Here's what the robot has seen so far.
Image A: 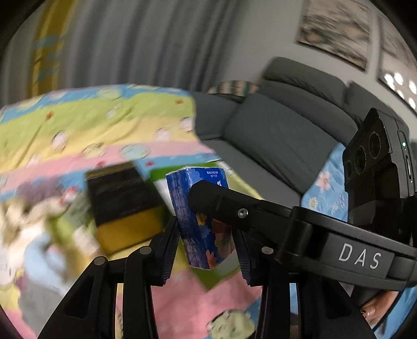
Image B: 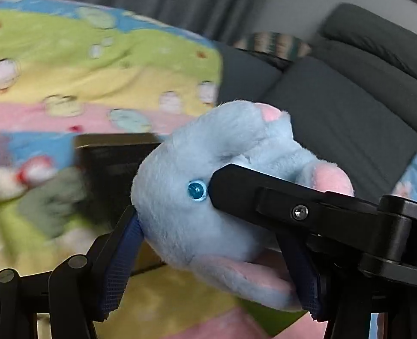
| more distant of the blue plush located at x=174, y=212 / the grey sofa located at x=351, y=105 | the grey sofa |
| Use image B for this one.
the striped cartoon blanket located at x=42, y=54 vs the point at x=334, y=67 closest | the striped cartoon blanket located at x=42, y=54 |
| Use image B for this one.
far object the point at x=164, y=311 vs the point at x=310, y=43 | the point at x=310, y=43 |
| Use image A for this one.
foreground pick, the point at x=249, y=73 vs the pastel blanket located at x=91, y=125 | the pastel blanket located at x=91, y=125 |
